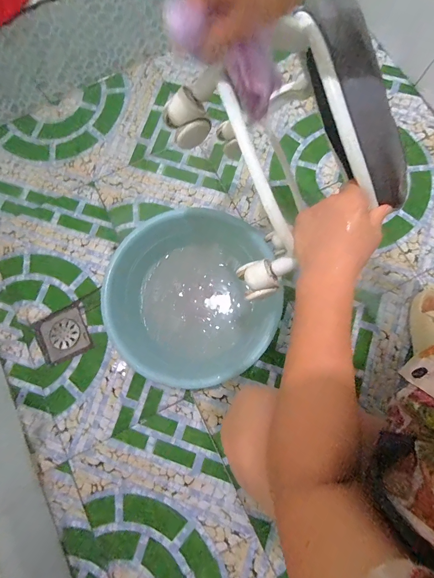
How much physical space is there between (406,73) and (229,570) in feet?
4.14

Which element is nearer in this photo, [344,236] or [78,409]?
[344,236]

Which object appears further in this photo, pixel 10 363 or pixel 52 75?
pixel 52 75

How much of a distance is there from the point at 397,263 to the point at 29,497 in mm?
953

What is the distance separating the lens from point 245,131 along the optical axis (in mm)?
278

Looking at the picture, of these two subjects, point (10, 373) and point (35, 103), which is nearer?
point (10, 373)

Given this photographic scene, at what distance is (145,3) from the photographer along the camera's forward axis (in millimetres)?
741

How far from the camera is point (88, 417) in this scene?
0.63 m

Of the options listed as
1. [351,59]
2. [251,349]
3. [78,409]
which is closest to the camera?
[351,59]

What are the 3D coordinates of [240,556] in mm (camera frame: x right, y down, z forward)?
(47, 527, 566)

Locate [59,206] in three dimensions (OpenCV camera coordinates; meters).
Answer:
(-0.414, -0.216, 0.754)

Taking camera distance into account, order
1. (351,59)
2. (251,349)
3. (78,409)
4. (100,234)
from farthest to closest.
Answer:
(100,234) → (78,409) → (251,349) → (351,59)

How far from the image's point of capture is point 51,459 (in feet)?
2.02

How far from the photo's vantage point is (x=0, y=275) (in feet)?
2.33

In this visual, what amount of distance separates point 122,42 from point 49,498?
111.2cm

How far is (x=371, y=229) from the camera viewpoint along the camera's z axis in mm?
290

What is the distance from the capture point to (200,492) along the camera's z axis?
590 mm

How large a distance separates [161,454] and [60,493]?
8.64 inches

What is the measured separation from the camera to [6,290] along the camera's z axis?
70.0cm

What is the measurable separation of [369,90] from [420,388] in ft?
0.85

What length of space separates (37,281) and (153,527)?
603 millimetres

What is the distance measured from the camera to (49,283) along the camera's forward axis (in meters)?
0.71

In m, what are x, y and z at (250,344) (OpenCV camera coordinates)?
(0.068, 0.113, 0.587)
